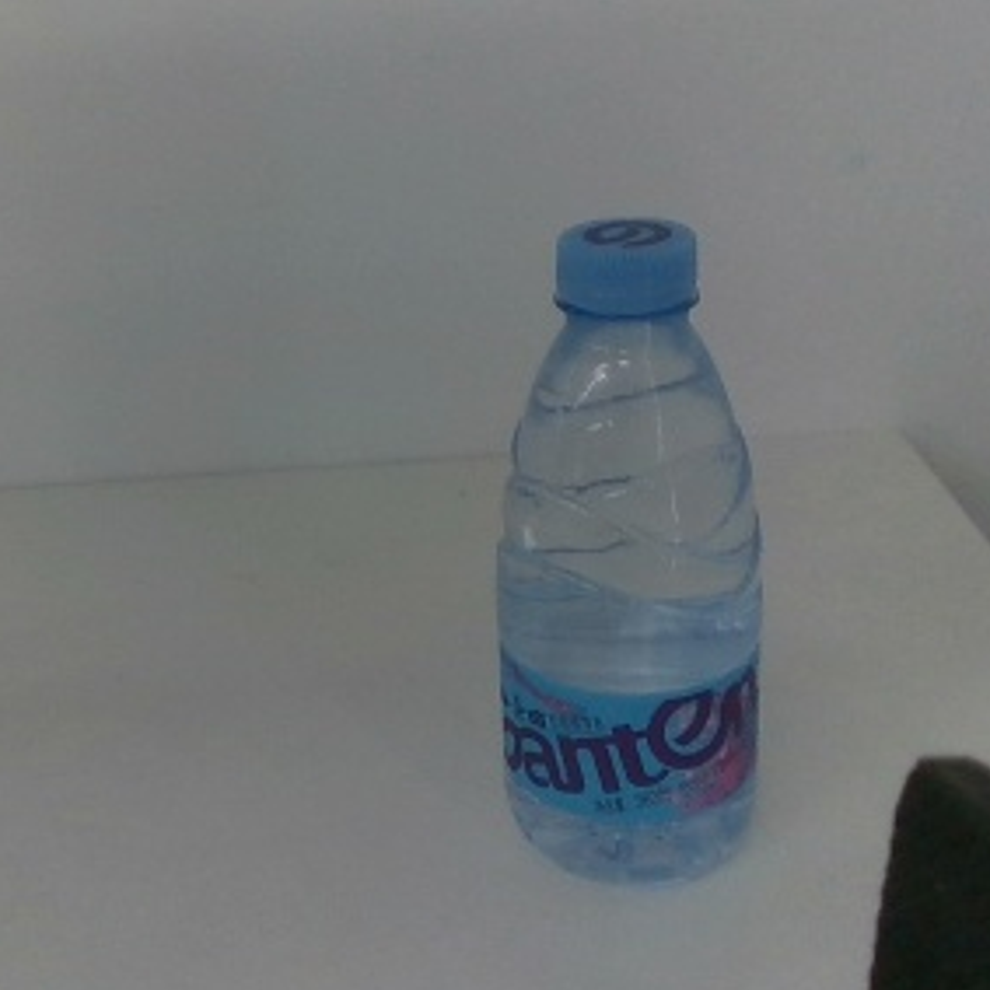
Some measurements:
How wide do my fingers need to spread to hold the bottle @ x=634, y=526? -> 6.3 centimeters
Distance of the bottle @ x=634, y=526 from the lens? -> 36.7 centimeters
